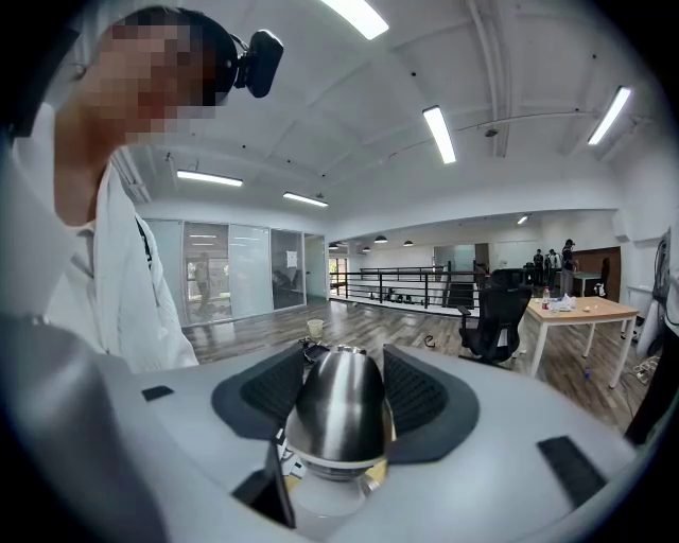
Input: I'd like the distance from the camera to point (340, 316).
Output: 3785 mm.
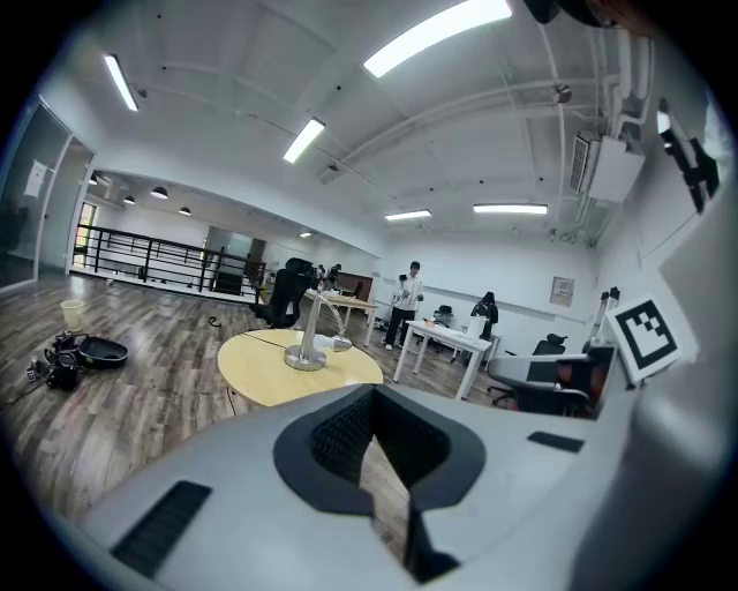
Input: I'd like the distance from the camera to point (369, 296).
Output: 6321 mm.
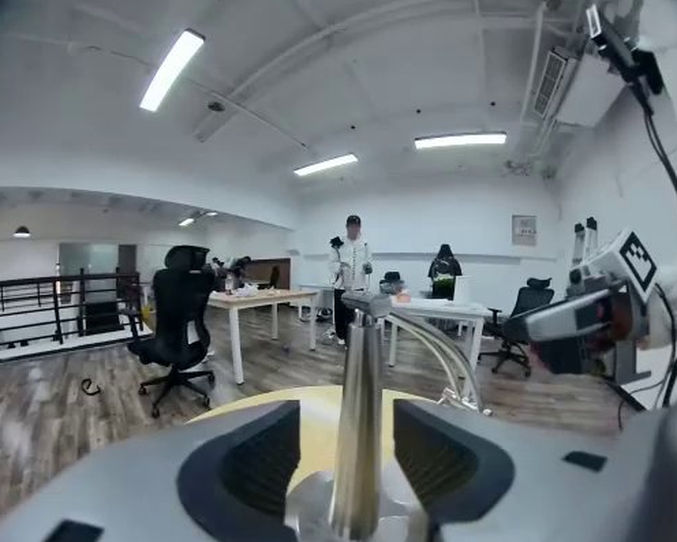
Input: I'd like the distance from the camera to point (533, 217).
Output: 2850 mm.
